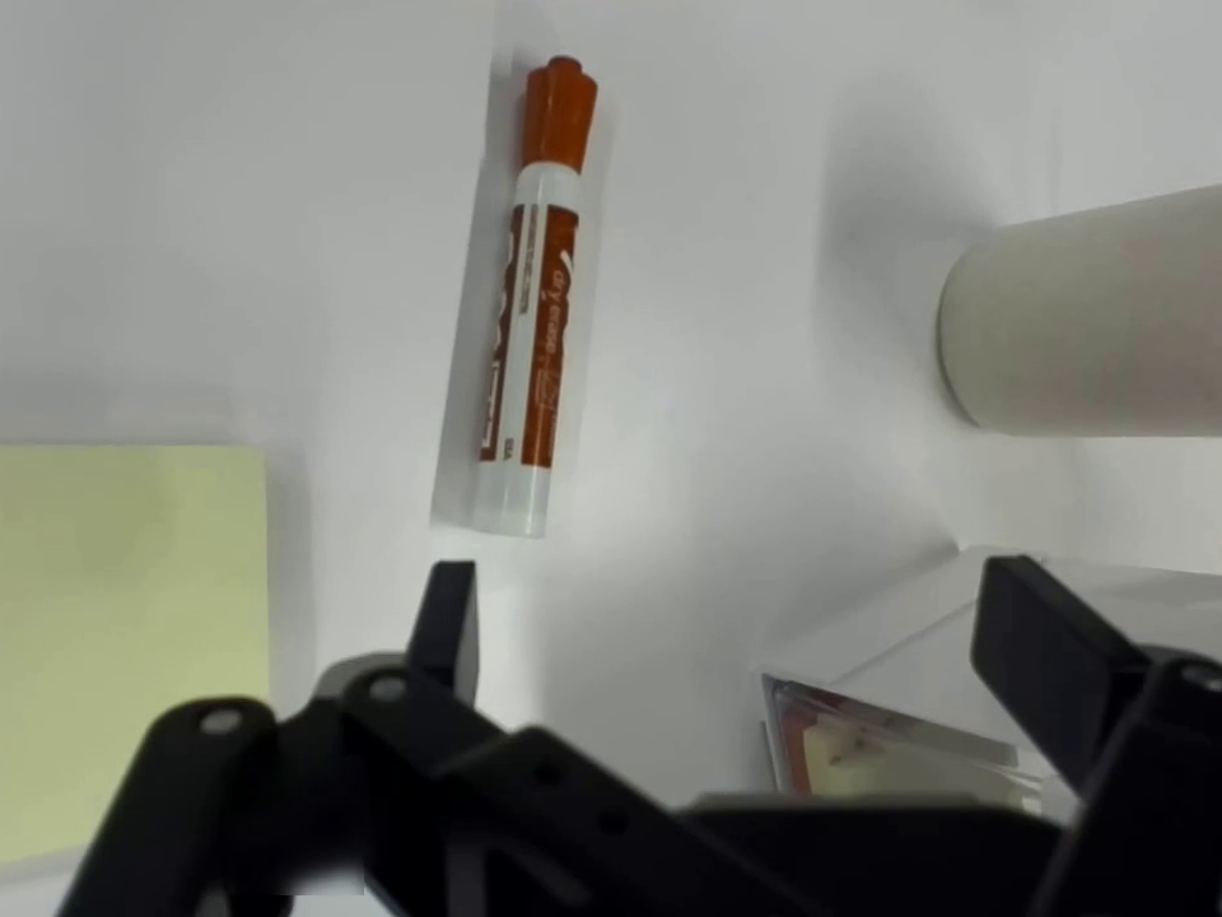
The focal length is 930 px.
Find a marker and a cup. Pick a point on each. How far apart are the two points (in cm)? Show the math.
Marker: at (560, 91), depth ≈ 22.8 cm
Cup: at (1143, 313), depth ≈ 27.8 cm
Difference across the image ≈ 18.0 cm
Depth difference = 27.8 - 22.8 = 5.0 cm
Distance = √(difference across the image² + depth difference²) = √(18.0² + 5.0²) = 18.7 cm
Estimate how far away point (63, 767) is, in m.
0.18
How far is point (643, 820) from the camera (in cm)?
8.6
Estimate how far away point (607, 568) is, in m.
0.26
